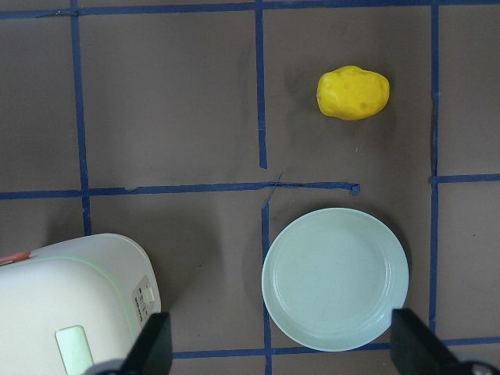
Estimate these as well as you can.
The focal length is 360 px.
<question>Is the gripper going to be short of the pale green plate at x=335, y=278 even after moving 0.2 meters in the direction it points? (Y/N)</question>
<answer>Y</answer>
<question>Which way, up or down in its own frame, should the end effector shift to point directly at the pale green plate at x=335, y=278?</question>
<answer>down</answer>
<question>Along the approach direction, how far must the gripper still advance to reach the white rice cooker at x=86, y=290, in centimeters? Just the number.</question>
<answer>16.1</answer>
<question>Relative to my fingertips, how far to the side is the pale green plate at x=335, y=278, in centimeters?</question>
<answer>right 10.2</answer>
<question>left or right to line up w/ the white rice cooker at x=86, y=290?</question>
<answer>left</answer>
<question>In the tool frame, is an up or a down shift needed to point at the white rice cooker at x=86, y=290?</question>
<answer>down</answer>
